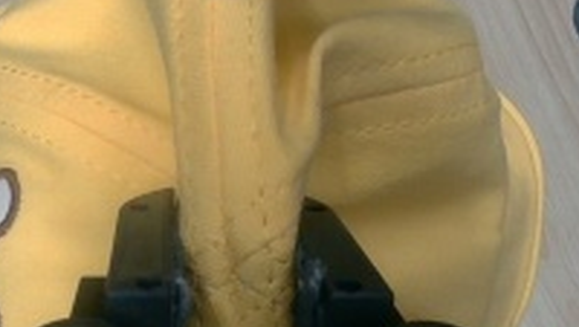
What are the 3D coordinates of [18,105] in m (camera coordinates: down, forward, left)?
(-0.012, 0.120, 0.054)

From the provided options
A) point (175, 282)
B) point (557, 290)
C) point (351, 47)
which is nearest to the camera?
point (175, 282)

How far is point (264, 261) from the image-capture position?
87mm

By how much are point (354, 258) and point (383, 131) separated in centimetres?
4.3

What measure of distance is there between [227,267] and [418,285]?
0.234 ft

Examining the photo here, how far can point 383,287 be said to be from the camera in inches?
3.16

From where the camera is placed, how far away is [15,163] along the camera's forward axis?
0.118m

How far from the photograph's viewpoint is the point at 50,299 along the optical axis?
11.2 centimetres

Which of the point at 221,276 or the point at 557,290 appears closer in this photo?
the point at 221,276

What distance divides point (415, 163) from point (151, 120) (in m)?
0.053

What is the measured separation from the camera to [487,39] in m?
0.435

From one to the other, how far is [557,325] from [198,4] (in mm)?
386

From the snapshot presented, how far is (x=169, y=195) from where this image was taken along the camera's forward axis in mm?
107

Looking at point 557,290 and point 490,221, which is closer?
point 490,221

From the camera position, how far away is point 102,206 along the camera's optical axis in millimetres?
113

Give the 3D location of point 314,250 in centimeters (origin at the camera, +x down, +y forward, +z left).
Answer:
(1.2, 8.8, -0.3)

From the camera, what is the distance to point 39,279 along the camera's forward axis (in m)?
0.112

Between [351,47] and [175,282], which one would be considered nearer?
[175,282]

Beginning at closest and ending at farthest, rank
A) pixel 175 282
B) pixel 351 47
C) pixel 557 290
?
1. pixel 175 282
2. pixel 351 47
3. pixel 557 290

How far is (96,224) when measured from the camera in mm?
112

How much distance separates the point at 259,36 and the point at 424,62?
4.6 centimetres

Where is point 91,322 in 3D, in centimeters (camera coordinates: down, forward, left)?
(1.9, 7.0, 2.3)
